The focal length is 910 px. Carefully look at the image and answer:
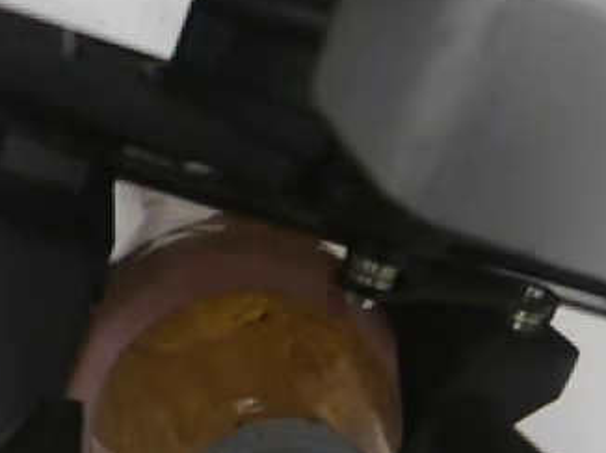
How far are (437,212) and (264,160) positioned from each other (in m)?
0.05

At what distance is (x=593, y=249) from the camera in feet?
0.27

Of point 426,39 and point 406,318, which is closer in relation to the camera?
point 426,39

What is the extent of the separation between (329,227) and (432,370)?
0.147 ft

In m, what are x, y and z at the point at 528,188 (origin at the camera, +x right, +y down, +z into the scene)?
(0.019, -0.003, 0.079)

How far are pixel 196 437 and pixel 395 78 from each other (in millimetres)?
73

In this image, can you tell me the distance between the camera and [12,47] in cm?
11.8

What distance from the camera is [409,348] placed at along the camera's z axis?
17.5cm

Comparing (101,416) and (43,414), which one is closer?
(43,414)

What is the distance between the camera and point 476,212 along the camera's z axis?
80 mm

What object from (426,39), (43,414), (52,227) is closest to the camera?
(426,39)

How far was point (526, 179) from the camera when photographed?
0.08m

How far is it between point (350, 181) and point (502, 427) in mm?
38

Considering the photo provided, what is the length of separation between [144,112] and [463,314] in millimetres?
71

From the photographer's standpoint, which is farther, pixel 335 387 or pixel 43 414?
pixel 335 387

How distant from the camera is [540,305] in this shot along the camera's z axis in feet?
0.52

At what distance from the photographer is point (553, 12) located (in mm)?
71

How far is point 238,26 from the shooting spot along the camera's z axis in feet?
0.41

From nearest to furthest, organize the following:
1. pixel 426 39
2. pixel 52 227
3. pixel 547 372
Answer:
pixel 426 39 → pixel 52 227 → pixel 547 372

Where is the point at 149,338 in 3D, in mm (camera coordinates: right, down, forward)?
(-25, 18, 145)

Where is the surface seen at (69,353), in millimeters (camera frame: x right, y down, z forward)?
(-38, 21, 146)

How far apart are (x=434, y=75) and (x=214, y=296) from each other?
3.17 inches

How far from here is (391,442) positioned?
161 mm
